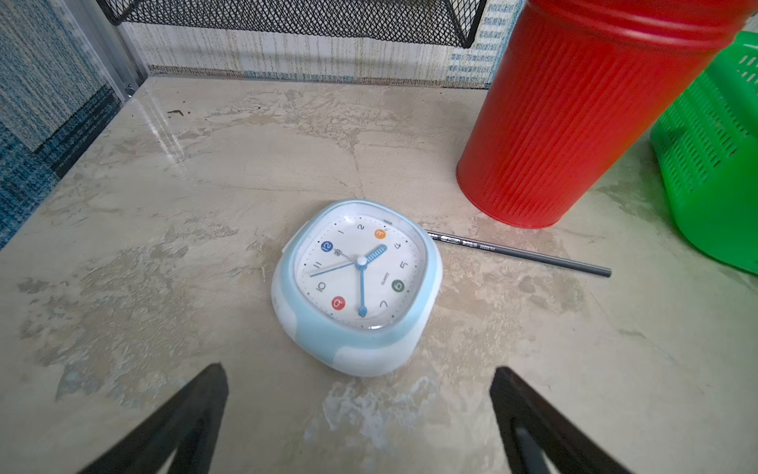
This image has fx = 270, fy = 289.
Operator: How far does the arm still need to advance before the fingertips are even with the clock, in cm? Answer in JSON.
Robot: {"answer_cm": 5.9}
Operator: How much left-right adjustment before the fingers are lined up with the clock, in cm? Answer in JSON. Positive means right.
Robot: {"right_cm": -0.6}
